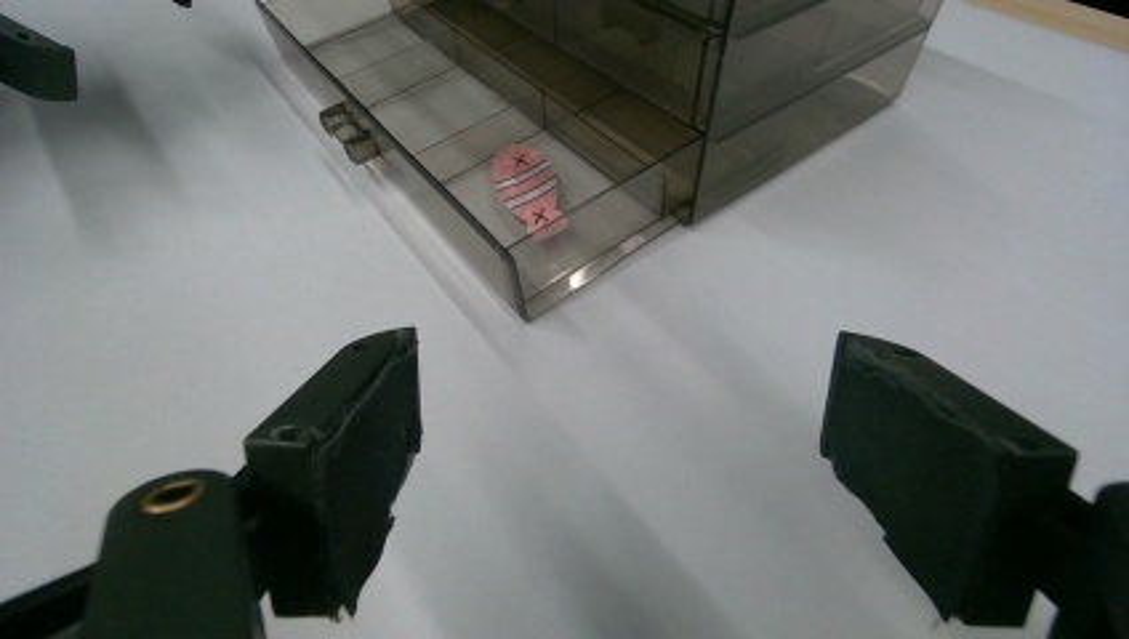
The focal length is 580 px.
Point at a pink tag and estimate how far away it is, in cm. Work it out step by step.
Location: (523, 171)
Edges: (503, 204), (556, 178)
Size in the image = √((556 − 503)² + (204 − 178)²) = 59 px
Actual size ≈ 2.2 cm
Distance from the camera = focal length × actual size ÷ size in the image = 580 × 2.2 ÷ 59 = 21.6 cm
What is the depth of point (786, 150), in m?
0.22
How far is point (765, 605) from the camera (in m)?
0.13
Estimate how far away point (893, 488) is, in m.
0.08
